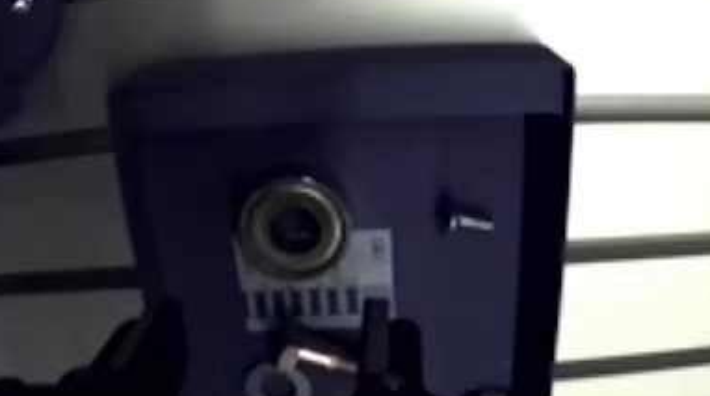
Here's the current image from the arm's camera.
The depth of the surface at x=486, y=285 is 230 mm.
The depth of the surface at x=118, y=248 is 234 mm.
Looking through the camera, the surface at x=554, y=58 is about 185 mm away.
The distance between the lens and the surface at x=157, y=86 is 184 mm.
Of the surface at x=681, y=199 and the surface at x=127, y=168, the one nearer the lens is the surface at x=127, y=168.
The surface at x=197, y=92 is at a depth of 183 mm.
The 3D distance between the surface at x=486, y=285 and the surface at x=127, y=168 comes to 119 mm.
